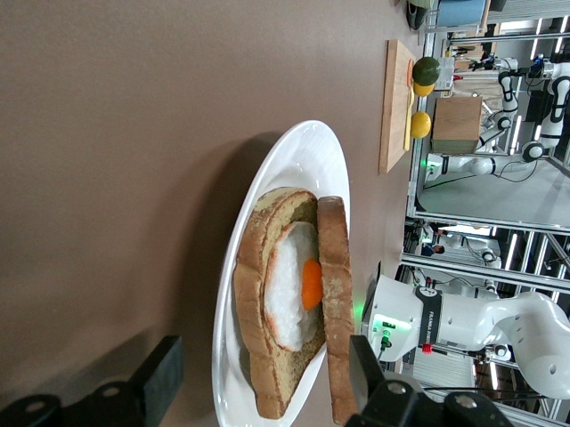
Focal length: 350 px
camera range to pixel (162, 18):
140 millimetres
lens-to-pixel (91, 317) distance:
127 millimetres
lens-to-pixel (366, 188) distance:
583 millimetres
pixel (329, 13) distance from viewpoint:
318 millimetres
